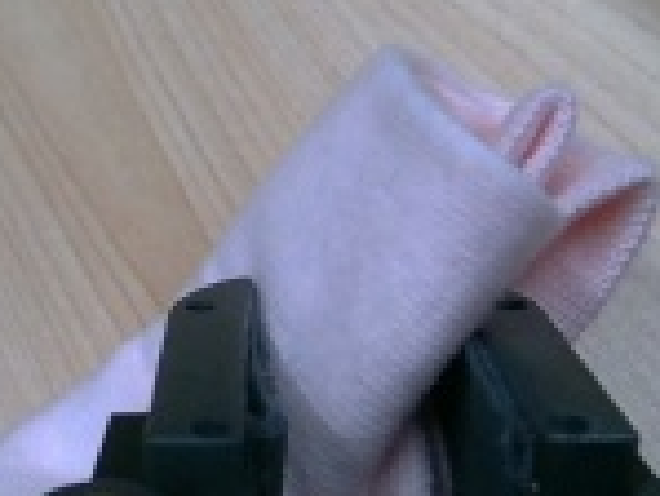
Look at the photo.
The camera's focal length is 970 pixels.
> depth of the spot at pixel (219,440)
About 2.8 inches
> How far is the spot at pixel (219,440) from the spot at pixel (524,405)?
About 1.0 inches
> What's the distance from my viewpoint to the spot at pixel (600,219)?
About 4.0 inches
